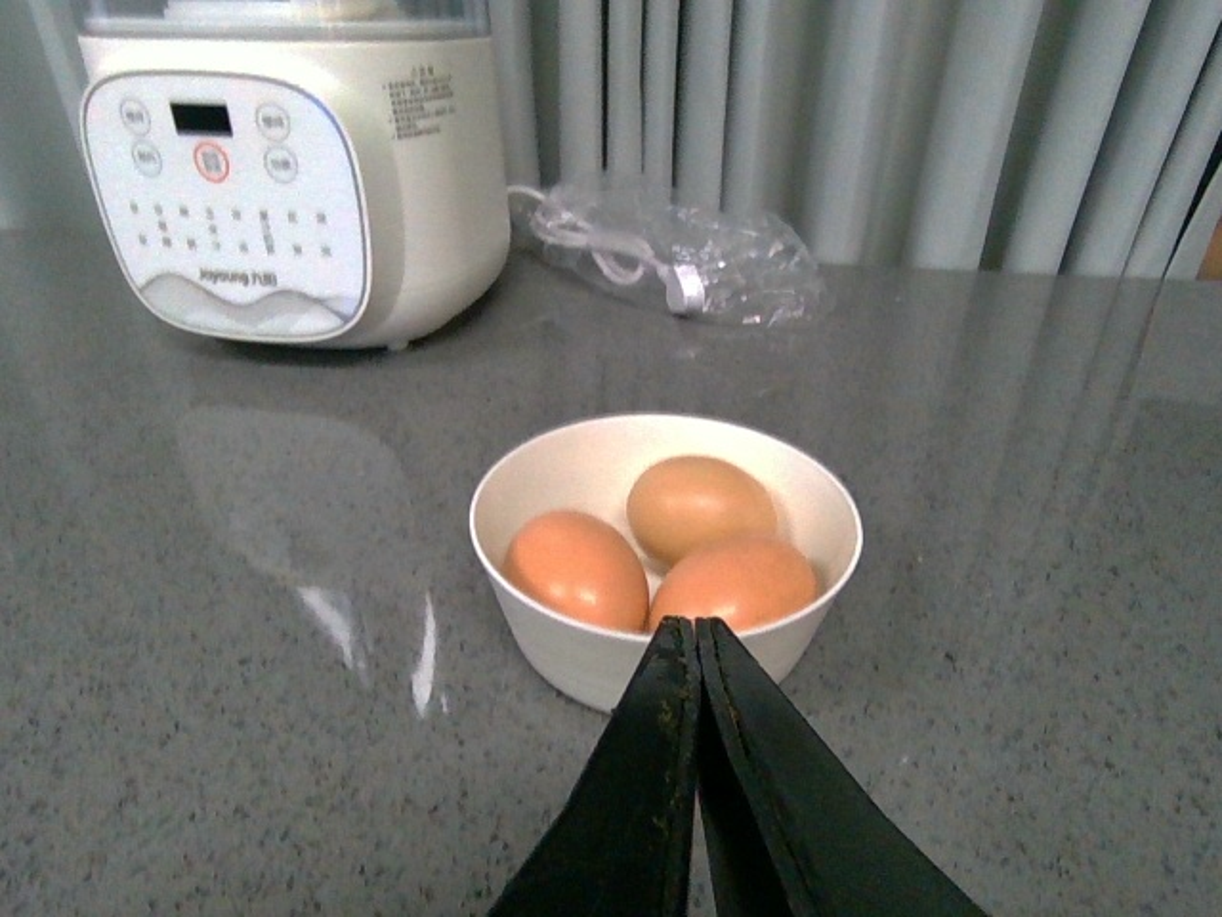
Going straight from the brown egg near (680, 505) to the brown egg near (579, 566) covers 5 cm.
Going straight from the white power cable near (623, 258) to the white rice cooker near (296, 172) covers 25 cm.
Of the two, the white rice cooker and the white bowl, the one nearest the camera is the white bowl.
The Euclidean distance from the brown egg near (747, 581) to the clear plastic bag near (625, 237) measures 40 cm.
